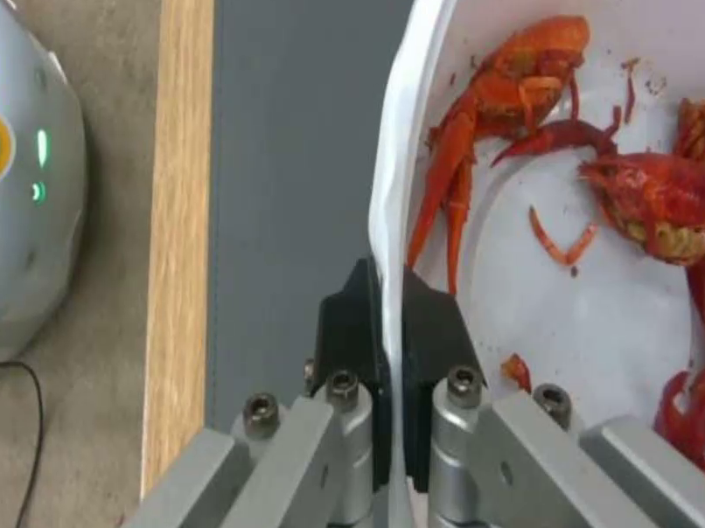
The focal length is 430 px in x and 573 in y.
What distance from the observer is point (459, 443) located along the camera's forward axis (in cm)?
8.7

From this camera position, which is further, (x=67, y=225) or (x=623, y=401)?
(x=67, y=225)

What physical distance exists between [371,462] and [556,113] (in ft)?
0.471

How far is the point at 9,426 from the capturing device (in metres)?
0.839

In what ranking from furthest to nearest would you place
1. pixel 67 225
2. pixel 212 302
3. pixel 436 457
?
pixel 67 225
pixel 212 302
pixel 436 457

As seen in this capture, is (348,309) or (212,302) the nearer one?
(348,309)

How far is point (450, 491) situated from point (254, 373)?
0.326 feet

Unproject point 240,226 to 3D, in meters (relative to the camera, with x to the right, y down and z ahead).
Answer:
(-0.046, -0.012, 0.174)

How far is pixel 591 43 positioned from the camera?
0.568ft

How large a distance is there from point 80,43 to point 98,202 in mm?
270

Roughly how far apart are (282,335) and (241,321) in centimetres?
1.7

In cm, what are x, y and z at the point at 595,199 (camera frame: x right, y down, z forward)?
(10.6, -2.1, 18.5)

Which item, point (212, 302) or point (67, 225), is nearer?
point (212, 302)

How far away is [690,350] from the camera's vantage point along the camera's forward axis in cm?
19.1

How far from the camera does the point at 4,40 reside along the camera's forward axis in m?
0.660

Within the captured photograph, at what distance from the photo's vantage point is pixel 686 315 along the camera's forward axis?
0.193 m

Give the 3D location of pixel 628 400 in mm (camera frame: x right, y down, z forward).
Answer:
(118, 44, 183)

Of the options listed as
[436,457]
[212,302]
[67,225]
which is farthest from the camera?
[67,225]

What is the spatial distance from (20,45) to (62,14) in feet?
0.887

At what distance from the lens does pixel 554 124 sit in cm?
17.8

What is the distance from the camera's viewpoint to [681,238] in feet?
0.563

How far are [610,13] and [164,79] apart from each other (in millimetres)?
182

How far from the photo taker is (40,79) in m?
0.704
